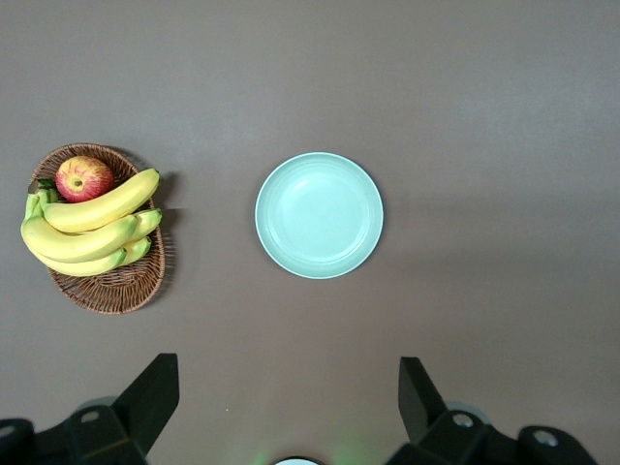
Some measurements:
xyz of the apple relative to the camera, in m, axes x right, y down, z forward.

(-0.333, -0.085, 0.538)

